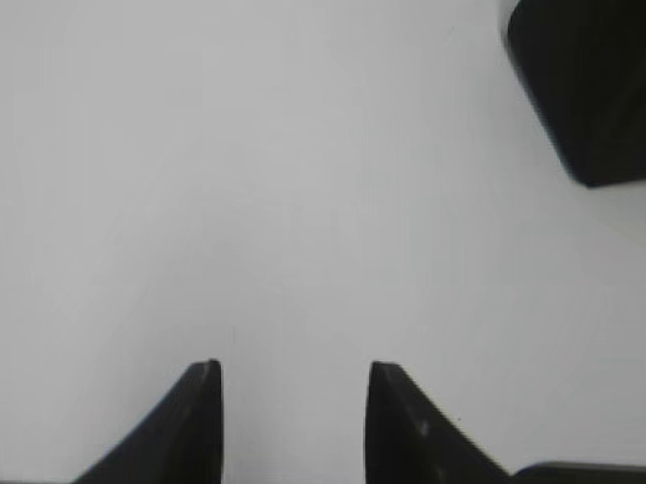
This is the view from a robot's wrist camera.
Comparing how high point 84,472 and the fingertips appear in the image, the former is lower.
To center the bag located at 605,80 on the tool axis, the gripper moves 19.3 cm right and 3.2 cm up.
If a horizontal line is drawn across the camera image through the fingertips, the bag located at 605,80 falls above it.
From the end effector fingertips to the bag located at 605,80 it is 34.8 cm.
